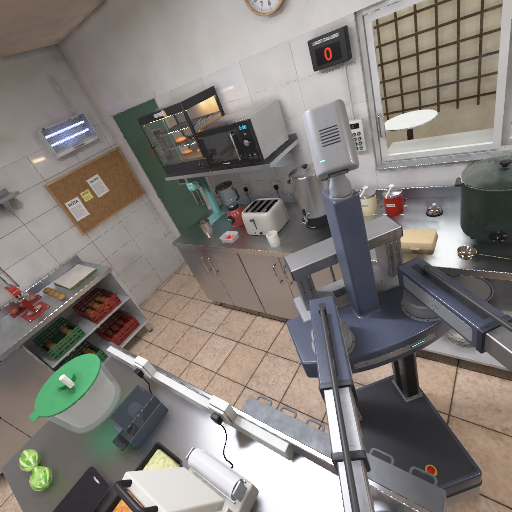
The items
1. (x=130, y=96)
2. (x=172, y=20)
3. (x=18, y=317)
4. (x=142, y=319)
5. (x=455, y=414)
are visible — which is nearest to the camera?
(x=455, y=414)

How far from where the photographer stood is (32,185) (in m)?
2.882

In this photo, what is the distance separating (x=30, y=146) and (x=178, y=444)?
9.866 ft

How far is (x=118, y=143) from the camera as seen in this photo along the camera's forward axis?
346.2cm

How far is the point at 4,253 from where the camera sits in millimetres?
2760

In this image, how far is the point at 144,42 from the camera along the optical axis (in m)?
2.405

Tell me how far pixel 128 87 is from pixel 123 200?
1.232 meters

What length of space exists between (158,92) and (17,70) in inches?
51.55

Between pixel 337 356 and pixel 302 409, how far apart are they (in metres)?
1.472

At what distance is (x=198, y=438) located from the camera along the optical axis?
1209mm

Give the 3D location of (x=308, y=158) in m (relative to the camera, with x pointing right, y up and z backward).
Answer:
(0.392, 0.727, -2.273)

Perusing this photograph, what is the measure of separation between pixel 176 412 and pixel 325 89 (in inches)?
77.82

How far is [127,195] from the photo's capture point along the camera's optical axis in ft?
11.787

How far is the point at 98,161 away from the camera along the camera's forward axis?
330.8 cm

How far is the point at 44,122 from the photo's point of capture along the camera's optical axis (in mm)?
2918

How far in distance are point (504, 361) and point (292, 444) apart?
0.658 meters

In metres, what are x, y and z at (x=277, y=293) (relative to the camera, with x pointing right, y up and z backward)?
(0.172, -0.299, -2.432)

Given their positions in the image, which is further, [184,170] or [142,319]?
[142,319]

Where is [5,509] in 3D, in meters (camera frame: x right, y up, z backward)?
(-1.858, -1.880, -2.261)

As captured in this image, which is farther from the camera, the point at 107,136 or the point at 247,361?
the point at 107,136

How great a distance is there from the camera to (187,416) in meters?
1.305

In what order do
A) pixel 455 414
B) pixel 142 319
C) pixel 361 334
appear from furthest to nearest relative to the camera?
pixel 142 319 → pixel 455 414 → pixel 361 334
